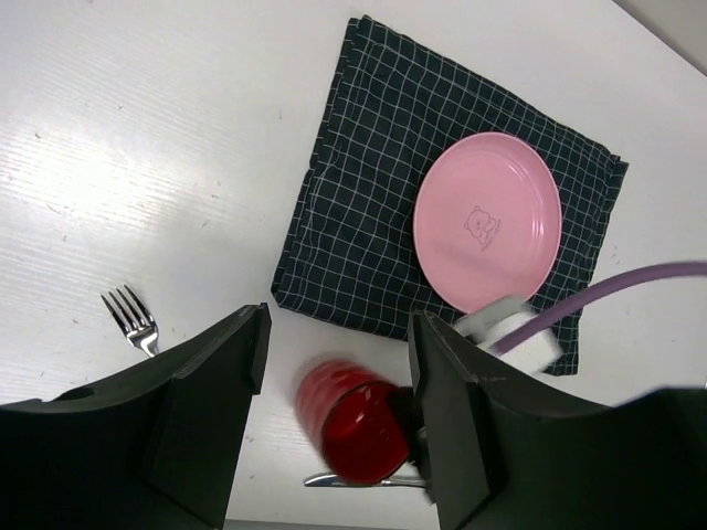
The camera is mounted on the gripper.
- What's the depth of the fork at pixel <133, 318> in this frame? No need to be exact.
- 37 centimetres.
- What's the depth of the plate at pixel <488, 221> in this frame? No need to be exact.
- 50 centimetres.
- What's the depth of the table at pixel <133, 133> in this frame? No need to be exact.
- 36 centimetres.
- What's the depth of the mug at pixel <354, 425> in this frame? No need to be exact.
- 39 centimetres.
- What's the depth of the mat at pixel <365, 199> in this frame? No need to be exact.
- 43 centimetres.
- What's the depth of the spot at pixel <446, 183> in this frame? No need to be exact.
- 47 centimetres.
